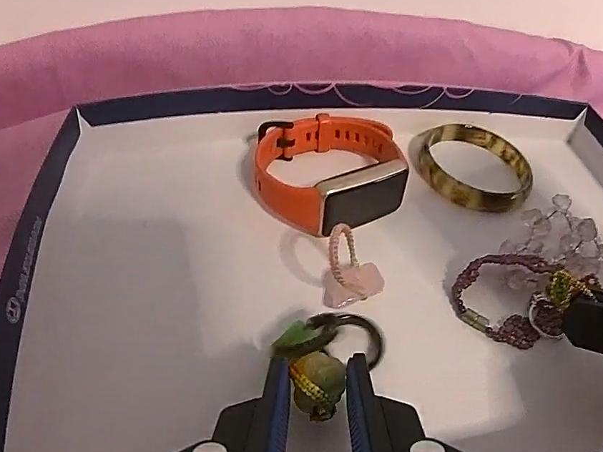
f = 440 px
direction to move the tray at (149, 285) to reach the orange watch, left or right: right
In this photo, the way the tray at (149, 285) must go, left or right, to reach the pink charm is right.
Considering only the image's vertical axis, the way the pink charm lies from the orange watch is down.
